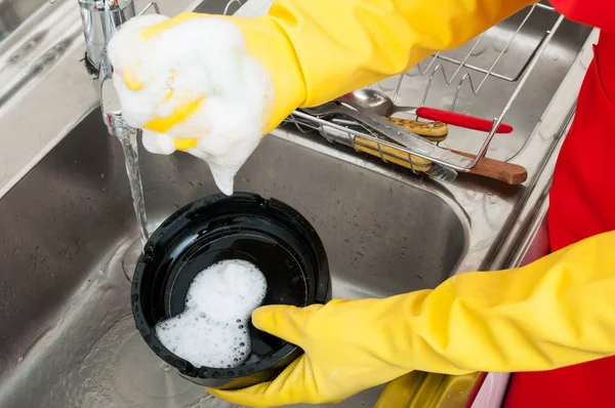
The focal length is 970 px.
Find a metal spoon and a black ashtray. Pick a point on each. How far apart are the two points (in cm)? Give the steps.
Metal spoon: pixel (425, 113), depth ≈ 93.4 cm
Black ashtray: pixel (217, 244), depth ≈ 89.7 cm
Gap across the image ≈ 23.4 cm
Depth gap = 93.4 - 89.7 = 3.7 cm
Total distance = √(gap across the image² + depth gap²) = √(23.4² + 3.7²) = 23.7 cm
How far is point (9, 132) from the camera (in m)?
0.887
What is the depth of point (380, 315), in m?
0.740
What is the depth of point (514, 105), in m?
1.065
